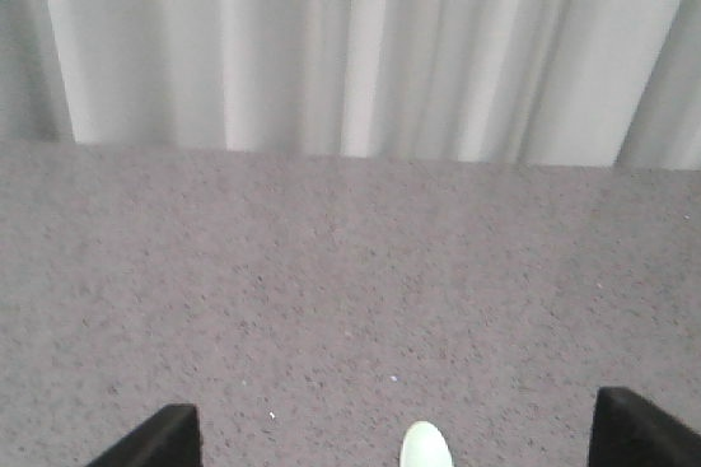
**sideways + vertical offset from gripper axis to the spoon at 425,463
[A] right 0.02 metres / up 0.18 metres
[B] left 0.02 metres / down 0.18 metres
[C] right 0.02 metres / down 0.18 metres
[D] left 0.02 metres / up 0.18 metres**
C

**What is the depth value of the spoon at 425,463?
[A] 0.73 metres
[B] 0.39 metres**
B

